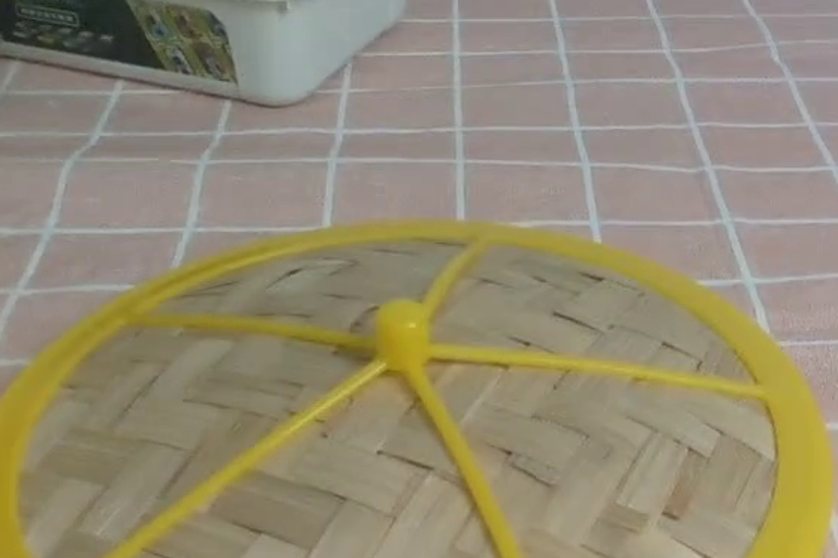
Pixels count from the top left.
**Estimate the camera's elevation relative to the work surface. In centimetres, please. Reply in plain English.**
It's 24.0 centimeters up.

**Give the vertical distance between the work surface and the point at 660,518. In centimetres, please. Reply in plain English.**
It's 2.4 centimeters up.

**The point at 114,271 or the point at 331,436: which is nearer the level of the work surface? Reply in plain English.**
It's the point at 114,271.

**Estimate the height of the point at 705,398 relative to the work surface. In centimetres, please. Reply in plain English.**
It's 2.4 centimeters up.

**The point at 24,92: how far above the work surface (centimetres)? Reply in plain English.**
It's 0.0 centimeters up.

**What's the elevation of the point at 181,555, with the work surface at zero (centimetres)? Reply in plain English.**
It's 2.3 centimeters up.

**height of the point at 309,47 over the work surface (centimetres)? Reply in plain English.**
It's 2.4 centimeters up.

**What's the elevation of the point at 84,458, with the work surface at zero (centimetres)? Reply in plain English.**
It's 2.2 centimeters up.

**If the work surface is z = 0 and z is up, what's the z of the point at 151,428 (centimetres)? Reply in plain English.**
It's 2.6 centimeters up.

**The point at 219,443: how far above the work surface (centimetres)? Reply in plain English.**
Its height is 2.9 centimeters.

